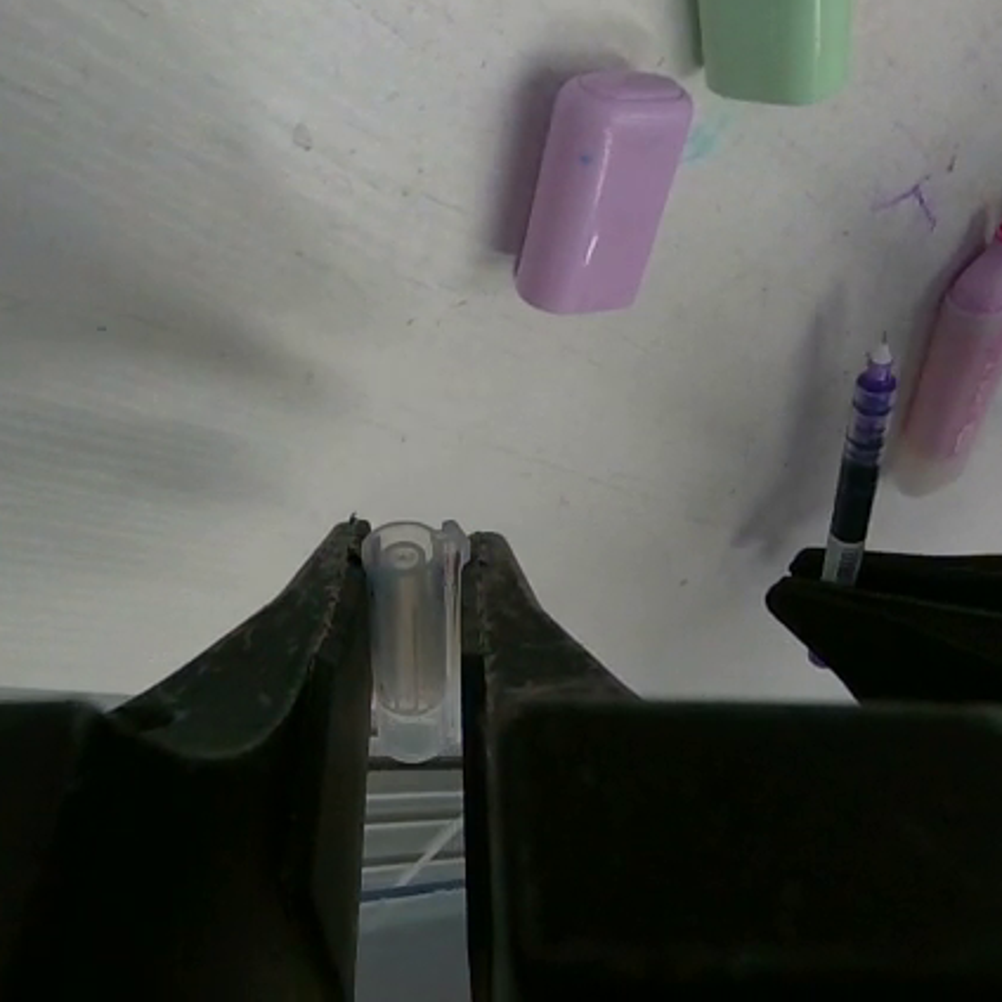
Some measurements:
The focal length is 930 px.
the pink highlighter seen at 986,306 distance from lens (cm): 23.3
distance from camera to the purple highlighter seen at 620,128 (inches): 5.7
